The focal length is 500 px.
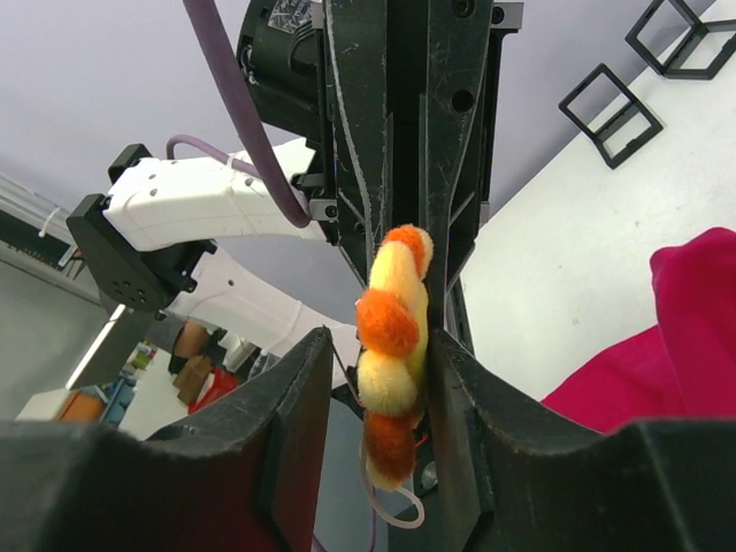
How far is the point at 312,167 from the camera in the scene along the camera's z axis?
33.0cm

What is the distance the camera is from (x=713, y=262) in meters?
0.266

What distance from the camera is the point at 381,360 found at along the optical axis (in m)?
0.110

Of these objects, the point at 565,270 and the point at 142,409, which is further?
the point at 142,409

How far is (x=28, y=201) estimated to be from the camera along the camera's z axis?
761mm

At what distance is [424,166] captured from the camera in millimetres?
163

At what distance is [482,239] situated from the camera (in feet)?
2.461

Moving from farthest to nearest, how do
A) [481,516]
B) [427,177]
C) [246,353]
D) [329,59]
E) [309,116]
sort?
[246,353] > [309,116] > [329,59] > [427,177] > [481,516]

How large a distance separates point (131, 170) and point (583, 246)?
0.460 meters

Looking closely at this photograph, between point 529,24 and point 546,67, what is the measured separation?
0.060m

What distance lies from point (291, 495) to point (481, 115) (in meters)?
0.150

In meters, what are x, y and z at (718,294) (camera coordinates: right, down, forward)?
(0.195, 0.011, 0.268)

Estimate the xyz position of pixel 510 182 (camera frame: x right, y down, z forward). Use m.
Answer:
(0.213, -0.140, 0.739)

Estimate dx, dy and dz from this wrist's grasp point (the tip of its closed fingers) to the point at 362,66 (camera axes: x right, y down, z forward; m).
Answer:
(-0.005, -0.090, 0.022)

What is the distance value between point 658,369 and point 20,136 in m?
0.836

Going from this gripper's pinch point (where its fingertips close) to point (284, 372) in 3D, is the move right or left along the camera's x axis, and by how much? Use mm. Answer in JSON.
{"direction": "left", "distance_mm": 20}

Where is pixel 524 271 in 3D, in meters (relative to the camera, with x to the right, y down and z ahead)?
(0.198, -0.005, 0.622)

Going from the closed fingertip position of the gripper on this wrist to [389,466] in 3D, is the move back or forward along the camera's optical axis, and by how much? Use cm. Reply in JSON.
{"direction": "back", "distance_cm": 3.5}

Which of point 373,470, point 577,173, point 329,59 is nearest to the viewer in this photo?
point 373,470

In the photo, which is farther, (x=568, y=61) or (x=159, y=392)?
(x=159, y=392)

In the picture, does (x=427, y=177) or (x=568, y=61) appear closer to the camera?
(x=427, y=177)

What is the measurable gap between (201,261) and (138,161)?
0.343 feet

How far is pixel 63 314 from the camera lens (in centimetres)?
286.3

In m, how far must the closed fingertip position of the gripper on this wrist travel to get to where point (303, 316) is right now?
0.389

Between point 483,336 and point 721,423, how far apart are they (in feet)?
2.003

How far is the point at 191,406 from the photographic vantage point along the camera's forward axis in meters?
2.777

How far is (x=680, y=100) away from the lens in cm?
53.8
